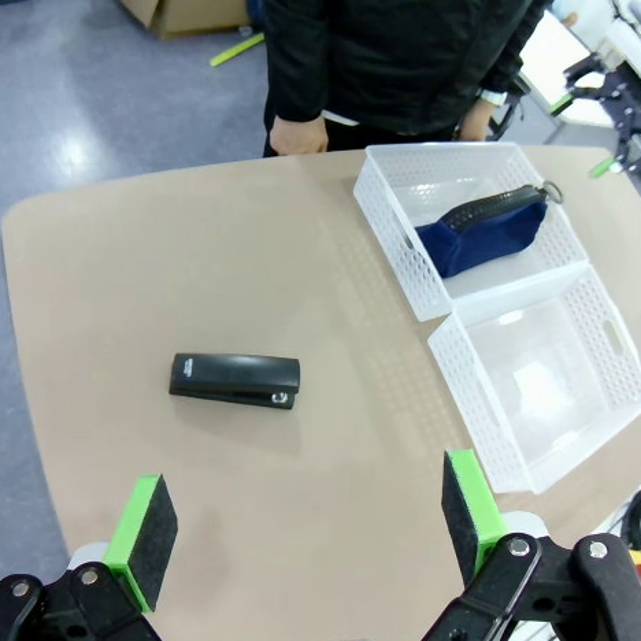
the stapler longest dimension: 0.112m
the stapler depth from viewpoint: 0.427m
